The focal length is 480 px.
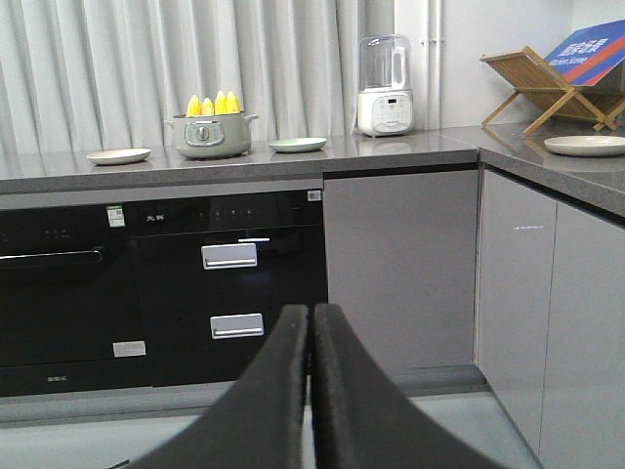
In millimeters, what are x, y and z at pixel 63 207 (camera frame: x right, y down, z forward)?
(-715, -36, 1411)

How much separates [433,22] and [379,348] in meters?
1.230

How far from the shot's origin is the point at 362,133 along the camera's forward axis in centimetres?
195.8

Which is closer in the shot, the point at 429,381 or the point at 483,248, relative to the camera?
the point at 483,248

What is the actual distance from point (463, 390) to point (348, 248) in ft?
2.077

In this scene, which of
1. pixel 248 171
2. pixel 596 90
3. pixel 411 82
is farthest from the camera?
pixel 411 82

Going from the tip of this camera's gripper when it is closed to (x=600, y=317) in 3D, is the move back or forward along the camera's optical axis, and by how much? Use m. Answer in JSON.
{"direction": "forward", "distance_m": 0.771}

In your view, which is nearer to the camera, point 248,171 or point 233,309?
point 248,171

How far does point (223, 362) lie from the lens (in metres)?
1.578

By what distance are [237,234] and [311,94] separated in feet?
2.557

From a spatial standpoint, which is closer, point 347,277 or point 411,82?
point 347,277

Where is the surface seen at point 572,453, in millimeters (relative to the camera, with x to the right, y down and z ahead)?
(538, 486, 1028)

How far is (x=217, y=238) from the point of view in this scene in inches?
57.32

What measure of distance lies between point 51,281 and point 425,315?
45.00 inches

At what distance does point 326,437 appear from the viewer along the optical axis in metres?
0.082

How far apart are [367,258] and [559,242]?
58.5cm

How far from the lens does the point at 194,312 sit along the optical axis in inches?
59.91

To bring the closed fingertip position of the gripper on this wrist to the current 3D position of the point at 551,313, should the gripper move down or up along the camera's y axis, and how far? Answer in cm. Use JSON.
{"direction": "down", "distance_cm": 17.2}

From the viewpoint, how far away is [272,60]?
190.8 cm

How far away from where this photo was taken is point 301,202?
1.436 metres

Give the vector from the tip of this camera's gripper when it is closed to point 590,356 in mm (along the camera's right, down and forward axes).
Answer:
(523, 227, 815)

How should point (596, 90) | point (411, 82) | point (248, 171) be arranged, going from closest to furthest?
point (248, 171), point (596, 90), point (411, 82)

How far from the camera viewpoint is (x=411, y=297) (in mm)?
1531

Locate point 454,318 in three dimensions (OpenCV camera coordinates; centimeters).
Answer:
(44.7, 31.1, 155.7)

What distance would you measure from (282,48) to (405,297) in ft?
3.495

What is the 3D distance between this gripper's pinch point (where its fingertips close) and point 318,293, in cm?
141.4

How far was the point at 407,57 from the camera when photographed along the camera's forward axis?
1.773 m
